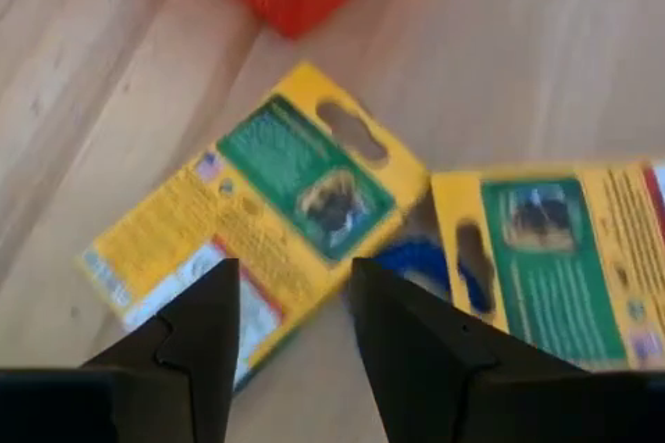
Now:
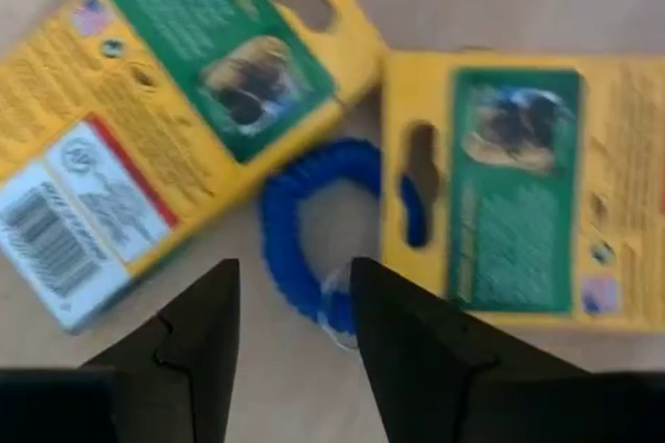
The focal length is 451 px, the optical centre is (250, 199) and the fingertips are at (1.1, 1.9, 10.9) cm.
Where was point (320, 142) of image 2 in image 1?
[390, 243]
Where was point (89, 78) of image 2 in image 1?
[210, 211]
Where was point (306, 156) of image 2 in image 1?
[382, 254]
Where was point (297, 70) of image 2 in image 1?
[365, 192]
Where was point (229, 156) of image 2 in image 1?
[321, 260]
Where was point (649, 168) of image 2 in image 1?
[651, 241]
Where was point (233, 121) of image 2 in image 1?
[322, 234]
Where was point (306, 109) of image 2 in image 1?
[375, 220]
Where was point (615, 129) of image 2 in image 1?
[615, 214]
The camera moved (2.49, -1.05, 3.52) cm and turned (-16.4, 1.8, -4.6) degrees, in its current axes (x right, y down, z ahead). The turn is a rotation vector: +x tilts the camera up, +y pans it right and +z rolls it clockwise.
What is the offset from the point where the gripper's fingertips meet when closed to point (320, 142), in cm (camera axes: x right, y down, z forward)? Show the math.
Same point in image 1: (390, 243)
Lens distortion: small
Corrected for the turn = (390, 243) rotated by (16.4, -1.8, 4.6) degrees = (377, 124)
Shift in x = 377 - 320 = 57 px
Pixels from centre = 377 - 250 = 127 px
Depth = (focal length · move right - pixels from centre · move ahead) / shift = (451 · 2.49 - 127 · 3.52) / 57 = (1122.99 - 447.04) / 57 = 675.95 / 57 = 11.9 cm
Right of the camera = (x - centre x) · depth / focal length = (320 - 250) · 11.9 / 451 = 1.8 cm
Down from the camera = (y - centre y) · depth / focal length = (142 - 199) · 11.9 / 451 = -1.5 cm
From the fingertips = (right, down, depth) - fingertips = (1.8, -1.5, 11.9) - (1.1, 1.9, 10.9) = (0.7, -3.4, 1.0) cm
Between the fingers? no
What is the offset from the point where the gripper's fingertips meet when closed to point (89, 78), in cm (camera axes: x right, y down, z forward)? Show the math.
Same point in image 1: (210, 211)
Lens distortion: small
Corrected for the turn = (210, 211) rotated by (16.4, -1.8, 4.6) degrees = (198, 75)
Shift in x = 198 - 89 = 109 px
Pixels from centre = 198 - 250 = -52 px
Depth = (focal length · move right - pixels from centre · move ahead) / shift = (451 · 2.49 - (-52) · 3.52) / 109 = (1122.99 - (-183.04)) / 109 = 1306.03 / 109 = 12.0 cm
Right of the camera = (x - centre x) · depth / focal length = (89 - 250) · 12.0 / 451 = -4.3 cm
Down from the camera = (y - centre y) · depth / focal length = (78 - 199) · 12.0 / 451 = -3.2 cm
From the fingertips = (right, down, depth) - fingertips = (-4.3, -3.2, 12.0) - (1.1, 1.9, 10.9) = (-5.4, -5.1, 1.1) cm
Between the fingers? no
